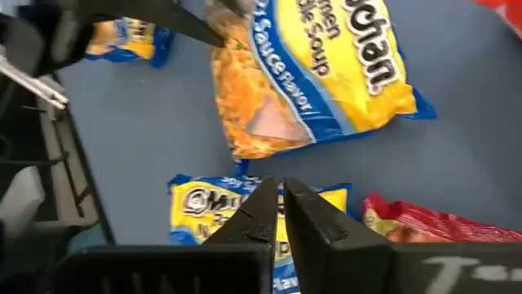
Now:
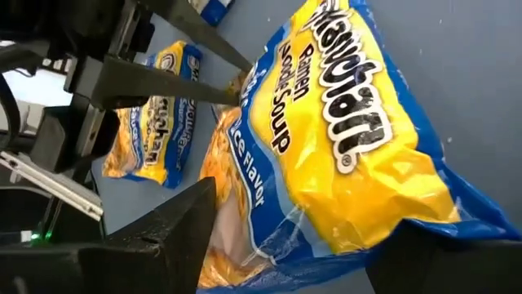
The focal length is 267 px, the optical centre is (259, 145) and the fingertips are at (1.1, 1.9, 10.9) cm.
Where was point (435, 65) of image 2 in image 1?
out of view
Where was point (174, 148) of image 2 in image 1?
[161, 28]
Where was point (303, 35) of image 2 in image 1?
out of view
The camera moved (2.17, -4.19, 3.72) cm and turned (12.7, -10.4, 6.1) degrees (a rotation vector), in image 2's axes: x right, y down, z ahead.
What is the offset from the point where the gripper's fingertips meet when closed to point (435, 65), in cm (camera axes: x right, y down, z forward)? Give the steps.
Same point in image 1: out of view, so can't triangulate
Depth by eye ≈ 10.7 cm
Right of the camera = (x - centre x) × depth / focal length = (435 - 259) × 10.7 / 267 = 7.1 cm
Down from the camera = (y - centre y) × depth / focal length = (65 - 145) × 10.7 / 267 = -3.2 cm
Offset = (right, down, depth) - fingertips = (7.1, -3.2, 10.7) - (1.1, 1.9, 10.9) = (6.0, -5.1, -0.2) cm
Is that point where the fingertips would close? no
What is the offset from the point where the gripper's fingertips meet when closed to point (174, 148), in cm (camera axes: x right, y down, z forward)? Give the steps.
Same point in image 1: (161, 28)
Lens distortion: small
Without the rotation = (161, 28) rotated by (-12.7, 10.4, -6.1) degrees = (210, 104)
Shift in y = 104 - 148 = -44 px
Pixels from centre = 104 - 145 = -41 px
Depth = (focal length × move down - pixels from centre × move ahead) / shift = (267 × (-4.19) - (-41) × 3.72) / (-44) = (-1118.73 - (-152.52)) / (-44) = -966.21 / (-44) = 22.0 cm
Right of the camera = (x - centre x) × depth / focal length = (174 - 259) × 22.0 / 267 = -7.0 cm
Down from the camera = (y - centre y) × depth / focal length = (148 - 145) × 22.0 / 267 = 0.2 cm
Offset = (right, down, depth) - fingertips = (-7.0, 0.2, 22.0) - (1.1, 1.9, 10.9) = (-8.1, -1.7, 11.1) cm
Is that point where the fingertips would close? no
